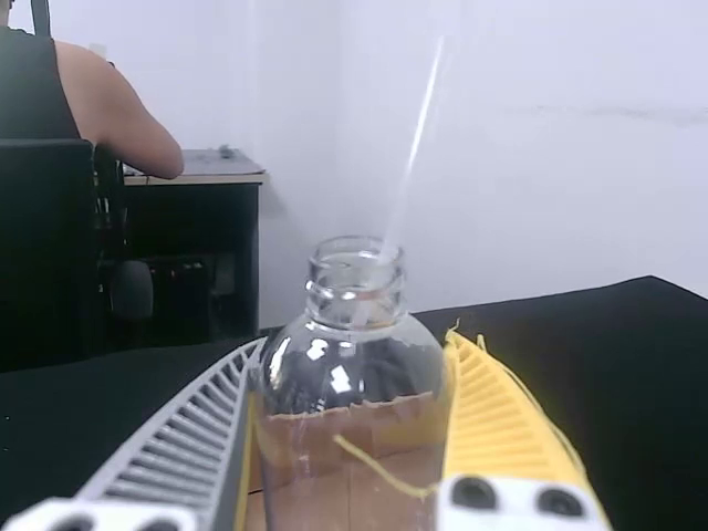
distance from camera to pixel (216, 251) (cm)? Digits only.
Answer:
187.2
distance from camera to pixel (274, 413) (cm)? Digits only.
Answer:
10.9
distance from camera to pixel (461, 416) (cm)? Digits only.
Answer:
10.1
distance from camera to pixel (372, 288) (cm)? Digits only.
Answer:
10.6
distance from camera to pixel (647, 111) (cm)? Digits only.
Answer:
74.8
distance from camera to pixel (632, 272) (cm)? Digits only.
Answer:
78.6
